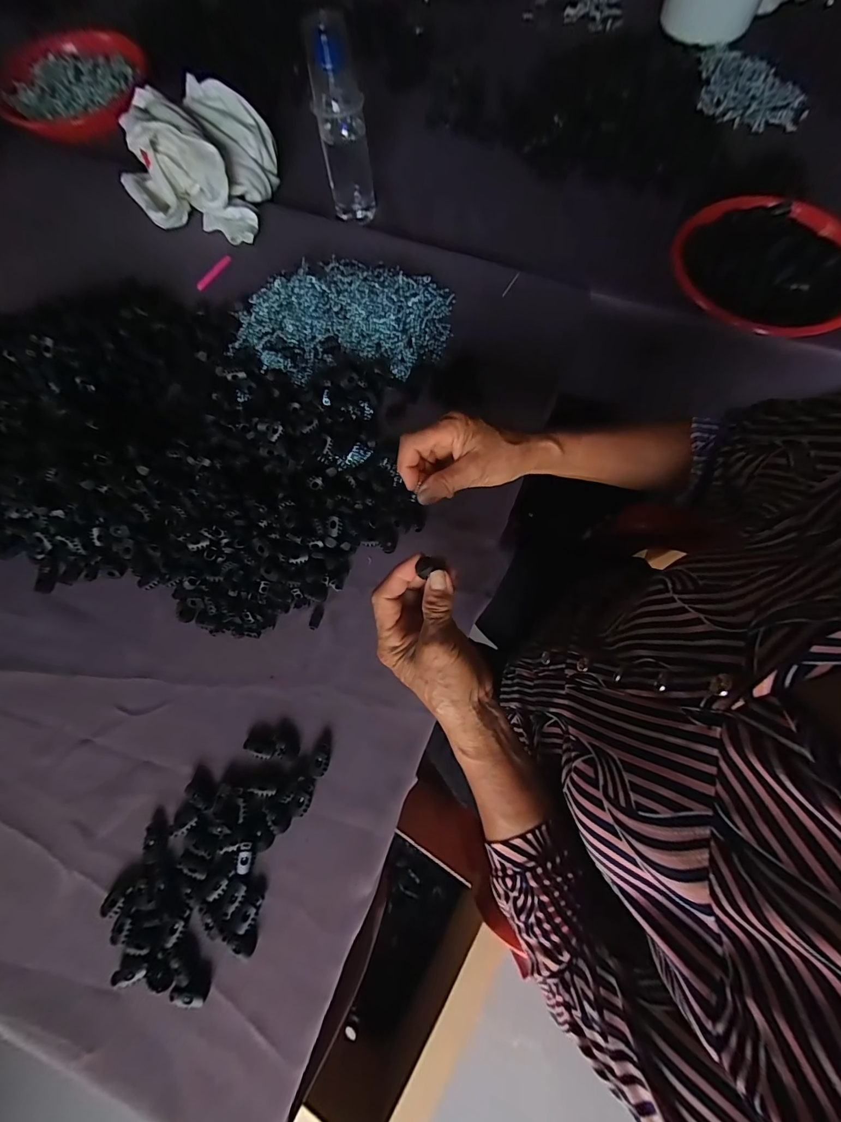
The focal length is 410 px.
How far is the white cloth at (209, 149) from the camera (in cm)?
55.1
